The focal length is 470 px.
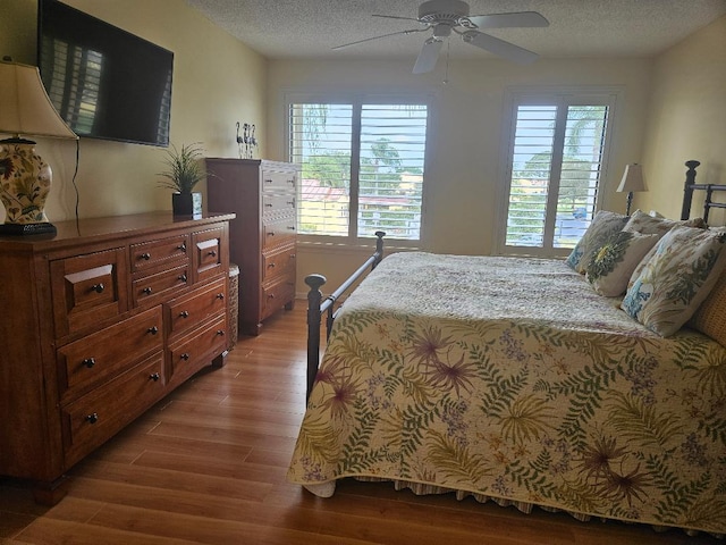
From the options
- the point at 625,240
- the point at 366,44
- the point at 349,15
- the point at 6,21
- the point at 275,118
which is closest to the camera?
the point at 6,21

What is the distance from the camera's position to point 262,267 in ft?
13.1

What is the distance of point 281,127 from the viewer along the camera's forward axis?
5.08 meters

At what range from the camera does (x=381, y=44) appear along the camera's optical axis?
168 inches

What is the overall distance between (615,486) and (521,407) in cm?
48

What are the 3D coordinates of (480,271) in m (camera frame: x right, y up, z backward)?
(0.76, 0.00, -3.04)

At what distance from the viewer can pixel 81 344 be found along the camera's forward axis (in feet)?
6.40

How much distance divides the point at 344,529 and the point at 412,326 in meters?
0.83

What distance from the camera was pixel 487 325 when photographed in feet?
6.40

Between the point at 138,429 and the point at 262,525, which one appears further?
the point at 138,429

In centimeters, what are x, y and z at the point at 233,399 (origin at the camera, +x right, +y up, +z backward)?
(-79, -77, -286)

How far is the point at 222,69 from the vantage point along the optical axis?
4094mm

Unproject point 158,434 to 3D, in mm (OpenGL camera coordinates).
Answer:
(-1064, -840, -2447)

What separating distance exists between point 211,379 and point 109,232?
1.37 meters

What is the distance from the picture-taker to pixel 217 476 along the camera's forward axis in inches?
83.4

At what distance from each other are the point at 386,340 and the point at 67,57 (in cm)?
210

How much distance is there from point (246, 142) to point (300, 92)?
3.12 ft

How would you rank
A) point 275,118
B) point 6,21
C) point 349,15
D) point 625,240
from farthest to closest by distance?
point 275,118 > point 349,15 > point 625,240 > point 6,21

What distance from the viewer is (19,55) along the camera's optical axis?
7.26 ft

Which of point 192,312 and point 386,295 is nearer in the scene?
point 386,295

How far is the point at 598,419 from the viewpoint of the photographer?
6.04 feet

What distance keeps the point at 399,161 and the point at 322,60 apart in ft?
4.31

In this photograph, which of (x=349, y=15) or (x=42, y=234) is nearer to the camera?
(x=42, y=234)
